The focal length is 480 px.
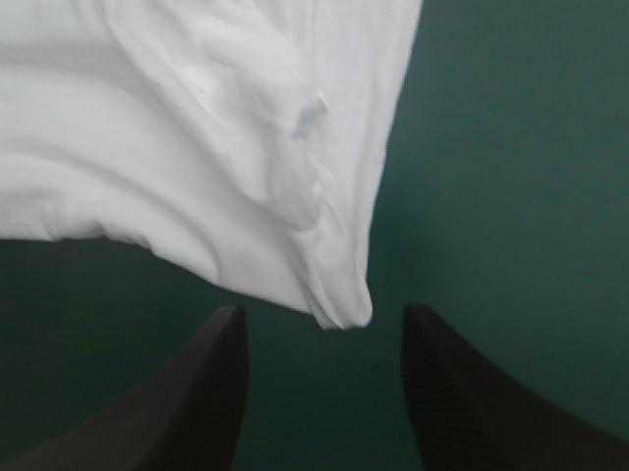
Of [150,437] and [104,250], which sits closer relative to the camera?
[150,437]

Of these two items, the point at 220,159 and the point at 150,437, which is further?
the point at 220,159

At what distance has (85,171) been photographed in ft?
0.914

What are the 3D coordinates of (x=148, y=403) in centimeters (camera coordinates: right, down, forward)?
(-2.6, 3.0, 7.8)

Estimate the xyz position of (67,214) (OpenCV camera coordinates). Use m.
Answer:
(-0.141, 0.001, 0.280)

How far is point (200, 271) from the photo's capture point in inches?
10.80

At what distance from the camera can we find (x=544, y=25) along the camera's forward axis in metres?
0.248

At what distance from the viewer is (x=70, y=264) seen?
0.284 meters

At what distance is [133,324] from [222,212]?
84 millimetres

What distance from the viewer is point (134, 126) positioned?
0.274 metres

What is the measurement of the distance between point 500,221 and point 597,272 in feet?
0.178

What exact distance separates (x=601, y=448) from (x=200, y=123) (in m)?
0.245

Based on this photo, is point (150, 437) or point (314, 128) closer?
point (150, 437)

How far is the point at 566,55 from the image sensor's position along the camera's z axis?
248 millimetres

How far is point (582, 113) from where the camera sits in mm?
248

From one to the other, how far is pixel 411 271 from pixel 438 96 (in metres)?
0.094

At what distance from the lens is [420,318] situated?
108 millimetres

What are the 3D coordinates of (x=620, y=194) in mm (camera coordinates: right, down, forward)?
(155, -9, 248)

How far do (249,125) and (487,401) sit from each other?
0.216 metres

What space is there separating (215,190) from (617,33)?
222 millimetres

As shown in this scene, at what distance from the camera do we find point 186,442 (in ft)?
0.243
